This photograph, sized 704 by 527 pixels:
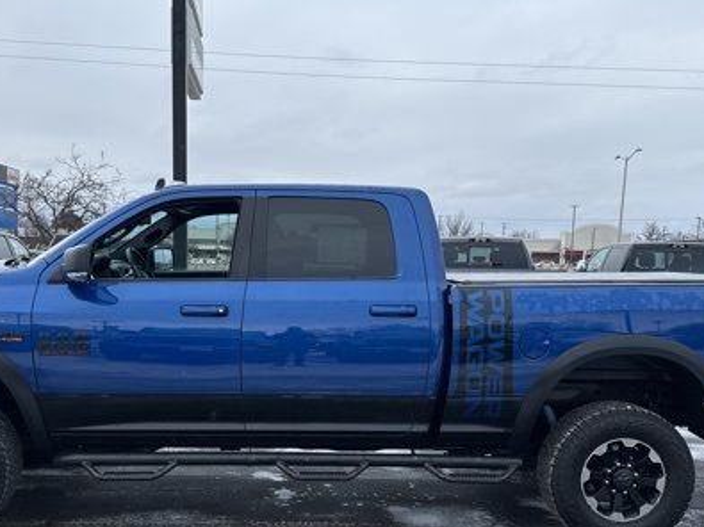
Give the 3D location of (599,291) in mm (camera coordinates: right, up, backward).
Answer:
(1368, -161, -4307)

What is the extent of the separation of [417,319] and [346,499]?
1592 millimetres

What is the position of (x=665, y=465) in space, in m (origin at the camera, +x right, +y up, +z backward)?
(1.73, -1.12, -4.24)

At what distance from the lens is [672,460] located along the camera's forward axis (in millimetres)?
4219

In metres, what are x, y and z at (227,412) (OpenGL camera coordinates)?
(-0.70, -0.83, -4.15)

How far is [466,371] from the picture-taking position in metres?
4.21

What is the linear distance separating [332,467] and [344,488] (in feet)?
3.56

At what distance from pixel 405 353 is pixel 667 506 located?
67.3 inches

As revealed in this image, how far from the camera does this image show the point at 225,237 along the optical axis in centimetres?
448

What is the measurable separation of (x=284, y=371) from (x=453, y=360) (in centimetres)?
93

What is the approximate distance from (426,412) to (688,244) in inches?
333

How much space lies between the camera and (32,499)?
15.8 ft

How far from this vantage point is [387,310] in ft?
13.6

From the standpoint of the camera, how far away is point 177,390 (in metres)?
4.08

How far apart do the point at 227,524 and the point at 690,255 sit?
9121 millimetres

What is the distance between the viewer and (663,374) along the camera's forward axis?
4547 mm

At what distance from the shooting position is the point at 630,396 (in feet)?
15.6

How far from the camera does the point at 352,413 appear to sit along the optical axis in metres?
4.21
